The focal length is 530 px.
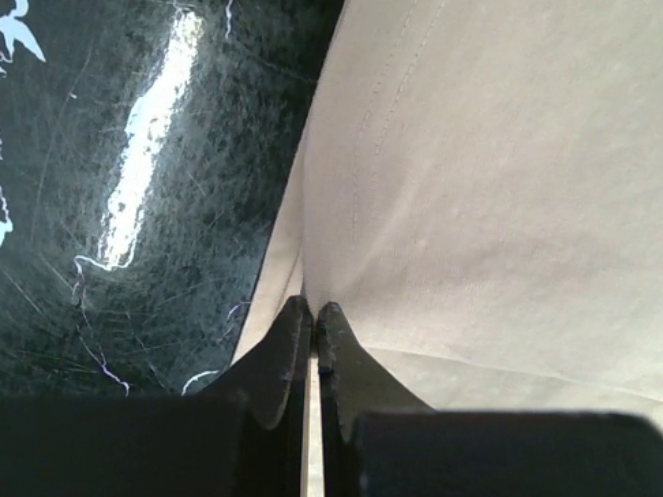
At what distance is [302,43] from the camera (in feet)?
0.465

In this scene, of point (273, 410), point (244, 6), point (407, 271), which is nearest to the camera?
point (273, 410)

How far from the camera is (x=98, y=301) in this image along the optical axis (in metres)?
0.175

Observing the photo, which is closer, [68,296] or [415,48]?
[415,48]

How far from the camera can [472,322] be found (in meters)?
0.183

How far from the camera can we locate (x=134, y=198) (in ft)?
0.523

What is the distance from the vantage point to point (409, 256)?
0.170 m

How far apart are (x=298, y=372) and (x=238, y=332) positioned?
9.2cm

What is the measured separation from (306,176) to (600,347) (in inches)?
4.87

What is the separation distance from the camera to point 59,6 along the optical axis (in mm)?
134

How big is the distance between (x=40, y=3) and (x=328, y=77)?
0.251ft

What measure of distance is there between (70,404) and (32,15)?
138 millimetres

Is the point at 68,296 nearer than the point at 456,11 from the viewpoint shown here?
No

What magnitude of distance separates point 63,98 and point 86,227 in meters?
0.039

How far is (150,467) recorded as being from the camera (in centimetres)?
3.1

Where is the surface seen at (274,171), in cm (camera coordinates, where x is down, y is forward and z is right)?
(-2.3, 15.8, -1.7)

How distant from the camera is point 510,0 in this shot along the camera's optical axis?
0.450 ft

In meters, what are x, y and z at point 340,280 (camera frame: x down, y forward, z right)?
(0.010, 0.172, 0.003)

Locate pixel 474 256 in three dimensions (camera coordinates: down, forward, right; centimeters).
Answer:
(0.2, 17.2, 4.6)

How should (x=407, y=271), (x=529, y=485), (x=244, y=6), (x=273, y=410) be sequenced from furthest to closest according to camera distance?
1. (x=407, y=271)
2. (x=244, y=6)
3. (x=273, y=410)
4. (x=529, y=485)

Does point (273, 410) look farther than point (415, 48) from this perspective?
No

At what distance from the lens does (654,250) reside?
0.176 metres

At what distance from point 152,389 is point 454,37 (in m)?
0.155
